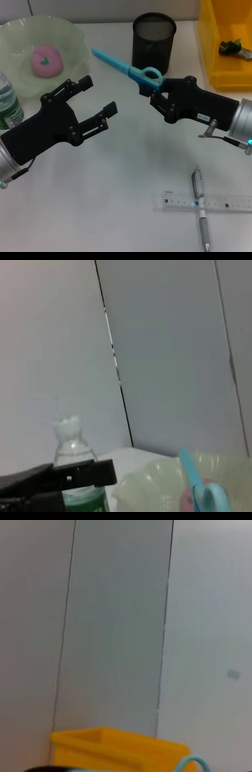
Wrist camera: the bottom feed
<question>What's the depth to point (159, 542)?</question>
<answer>~88.4 centimetres</answer>
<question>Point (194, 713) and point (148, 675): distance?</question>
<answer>~15.8 centimetres</answer>
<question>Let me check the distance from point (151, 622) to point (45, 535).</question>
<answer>~39.9 centimetres</answer>
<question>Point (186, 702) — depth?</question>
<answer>~87.1 centimetres</answer>
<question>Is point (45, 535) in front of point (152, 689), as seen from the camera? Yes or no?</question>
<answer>Yes</answer>
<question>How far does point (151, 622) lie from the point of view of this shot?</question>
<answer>~86.3 centimetres</answer>
